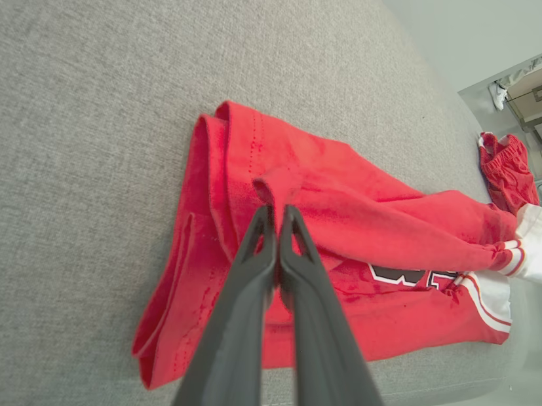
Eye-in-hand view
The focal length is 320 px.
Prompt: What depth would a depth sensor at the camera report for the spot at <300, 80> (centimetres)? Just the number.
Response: 20.4

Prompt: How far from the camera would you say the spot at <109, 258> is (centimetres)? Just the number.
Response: 12.4

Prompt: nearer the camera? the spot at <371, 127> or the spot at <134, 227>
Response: spot at <134, 227>

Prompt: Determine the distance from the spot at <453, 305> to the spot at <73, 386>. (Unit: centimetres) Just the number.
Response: 28.9

